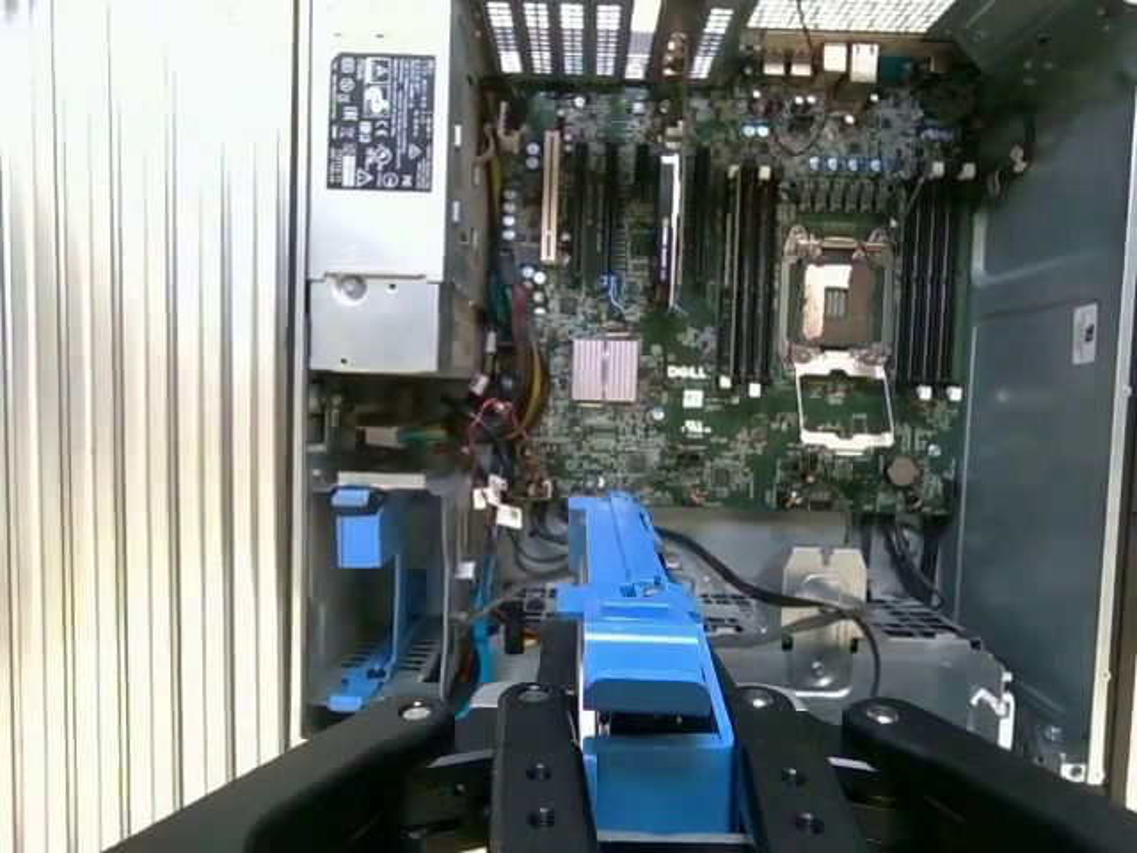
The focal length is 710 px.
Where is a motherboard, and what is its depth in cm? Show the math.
Pixel: (739, 253)
Opposite edges: (734, 506), (738, 81)
Apparent size = sqrt((738 - 734)**2 + (506 - 81)**2) = 425 px
Real size ~ 29.1 cm
Depth = focal length * real size / apparent size = 710 * 29.1 / 425 = 48.6 cm
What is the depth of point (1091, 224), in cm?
37.0
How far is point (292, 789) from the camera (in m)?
0.088
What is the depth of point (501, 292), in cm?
45.0
